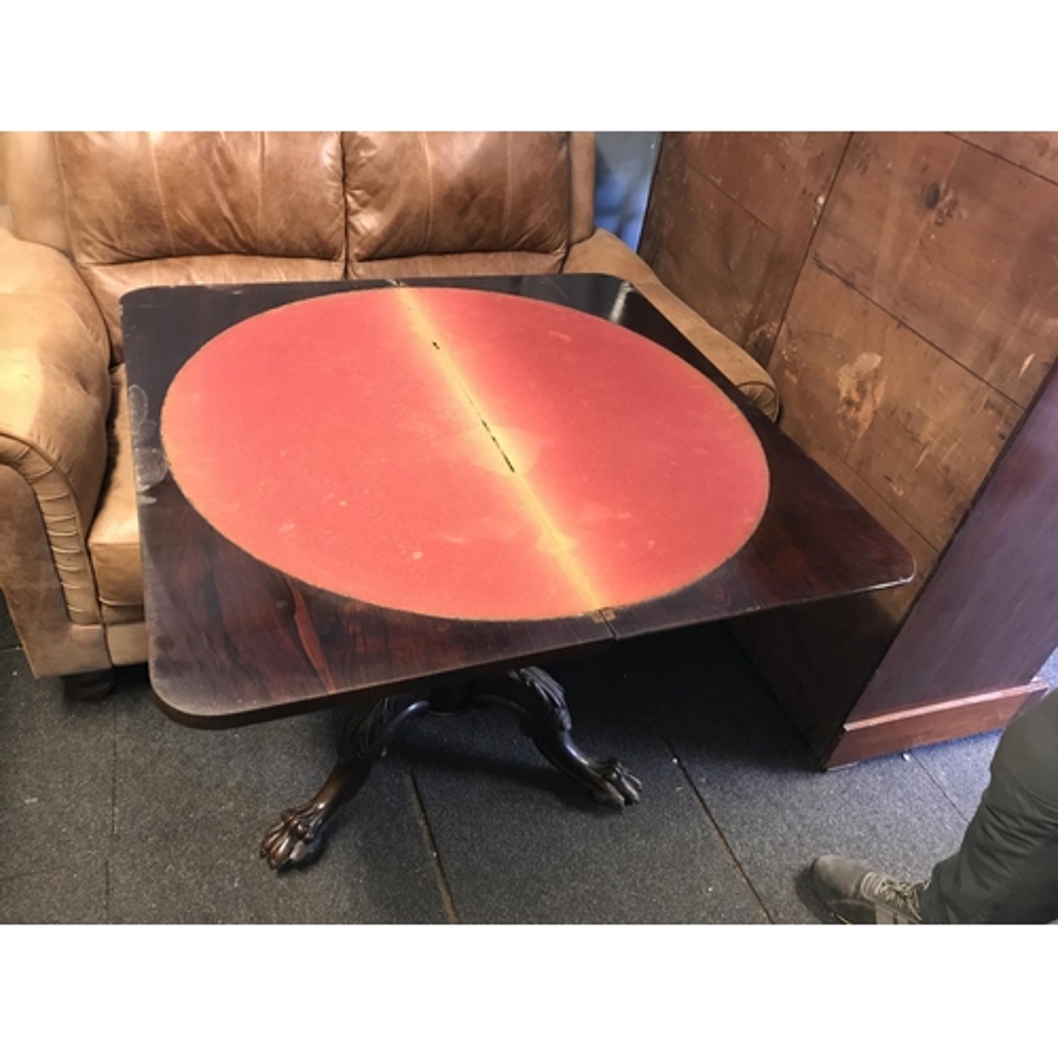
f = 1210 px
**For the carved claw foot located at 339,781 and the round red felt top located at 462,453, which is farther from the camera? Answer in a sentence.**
As for the carved claw foot located at 339,781 and the round red felt top located at 462,453, the farther away is the carved claw foot.

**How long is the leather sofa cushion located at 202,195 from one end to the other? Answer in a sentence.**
The longest visible dimension of the leather sofa cushion located at 202,195 is 0.51 m.

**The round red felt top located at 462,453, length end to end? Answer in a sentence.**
The real-world length of the round red felt top located at 462,453 comes to approximately 0.84 m.

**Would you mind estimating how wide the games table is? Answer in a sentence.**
The width across the games table works out to 0.96 m.

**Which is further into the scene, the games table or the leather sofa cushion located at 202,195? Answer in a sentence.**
Measured from the camera, the farther of the games table and the leather sofa cushion located at 202,195 is the leather sofa cushion.

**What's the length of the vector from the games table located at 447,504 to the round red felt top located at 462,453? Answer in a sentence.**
The games table located at 447,504 and the round red felt top located at 462,453 sit about 0.12 m from each other.

